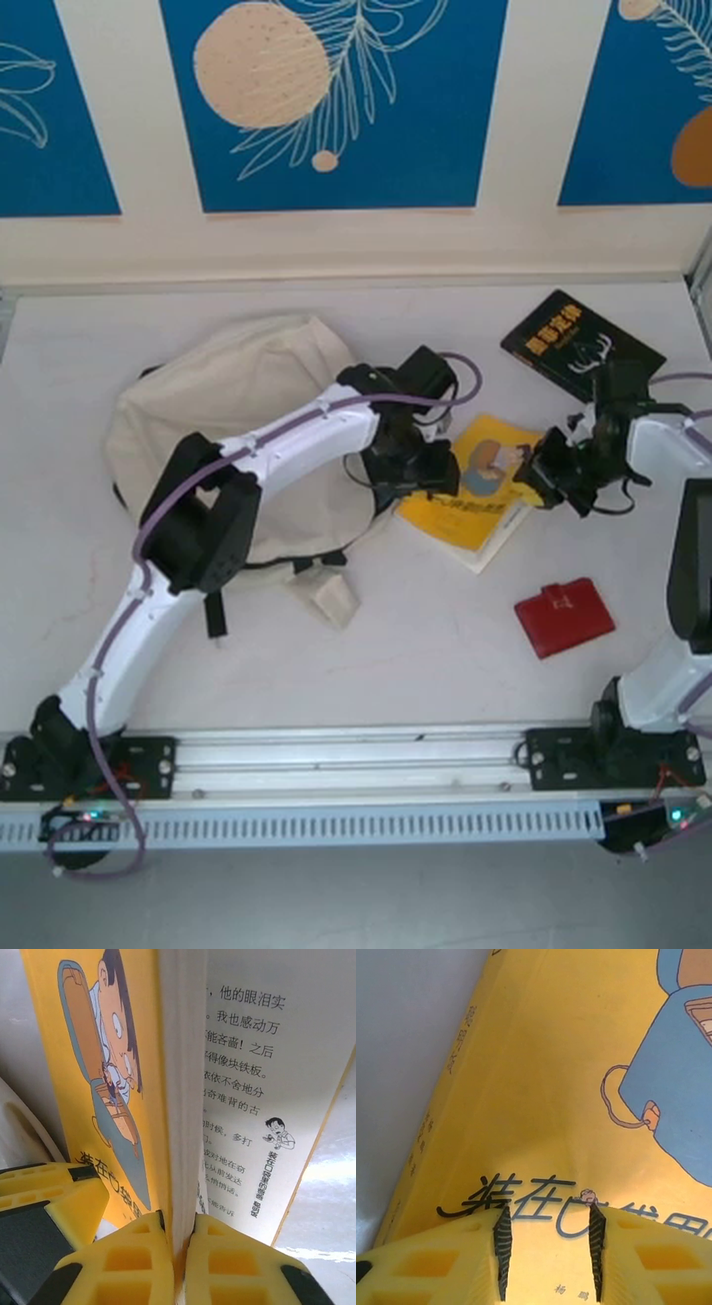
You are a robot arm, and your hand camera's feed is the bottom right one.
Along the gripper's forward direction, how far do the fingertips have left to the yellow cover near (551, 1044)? The forward offset of the yellow cover near (551, 1044) from the gripper's fingertips along the gripper's axis is 0.7cm.
